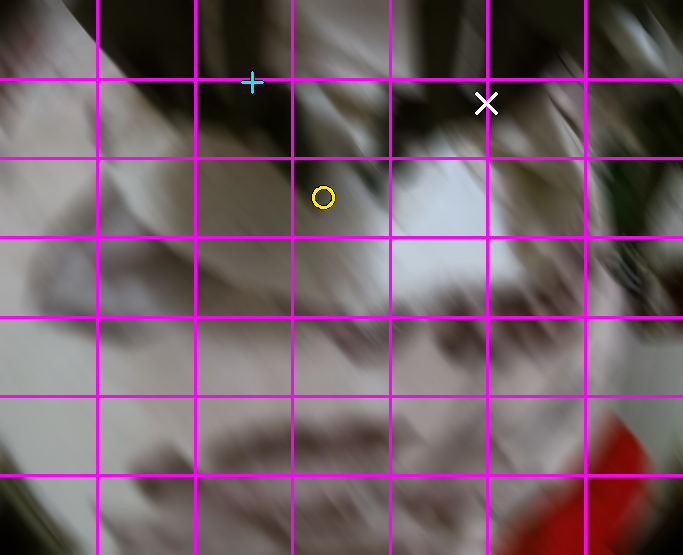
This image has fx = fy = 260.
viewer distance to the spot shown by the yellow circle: 4 inches
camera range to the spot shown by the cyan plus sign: 2 inches
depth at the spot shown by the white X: 2 inches
